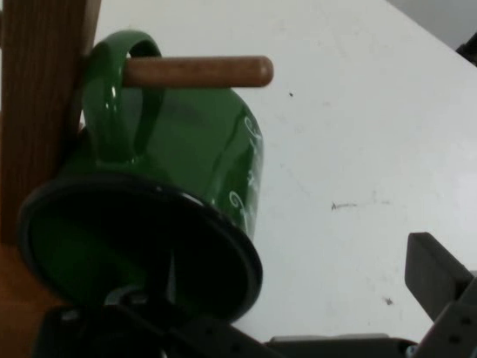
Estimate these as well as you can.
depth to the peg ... 0.158 m
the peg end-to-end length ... 0.046 m
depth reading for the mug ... 0.174 m
